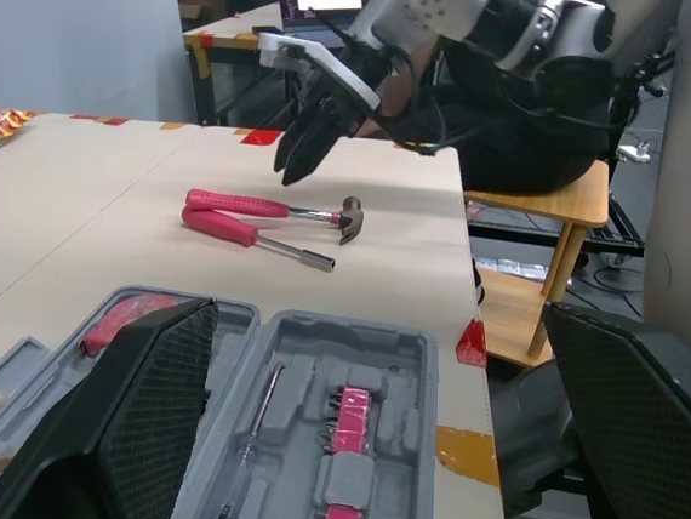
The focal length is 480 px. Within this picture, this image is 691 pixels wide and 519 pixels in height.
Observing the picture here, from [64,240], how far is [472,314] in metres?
0.401

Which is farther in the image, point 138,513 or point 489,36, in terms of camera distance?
point 489,36

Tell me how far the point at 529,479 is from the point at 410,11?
418 mm

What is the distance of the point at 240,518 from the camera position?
23.4cm

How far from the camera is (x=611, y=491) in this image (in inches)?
3.01

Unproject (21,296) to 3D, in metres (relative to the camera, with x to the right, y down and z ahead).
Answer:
(-0.276, 0.031, 0.396)

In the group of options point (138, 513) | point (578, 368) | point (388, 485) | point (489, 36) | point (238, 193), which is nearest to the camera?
point (138, 513)

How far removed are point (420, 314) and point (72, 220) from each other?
38.6 cm

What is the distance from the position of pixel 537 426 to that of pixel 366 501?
233mm

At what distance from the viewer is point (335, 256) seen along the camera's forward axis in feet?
1.470

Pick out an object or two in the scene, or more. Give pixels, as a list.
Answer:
- wooden stool (552, 212)

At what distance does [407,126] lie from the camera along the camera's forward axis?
18.38 inches

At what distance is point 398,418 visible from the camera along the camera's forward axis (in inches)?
11.33

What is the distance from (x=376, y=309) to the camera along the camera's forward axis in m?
0.386

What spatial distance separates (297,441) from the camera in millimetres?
271

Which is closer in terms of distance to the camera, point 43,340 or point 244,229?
point 43,340

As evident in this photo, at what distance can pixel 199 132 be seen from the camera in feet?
2.364

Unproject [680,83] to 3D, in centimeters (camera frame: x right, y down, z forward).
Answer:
(18.7, -9.8, 26.9)
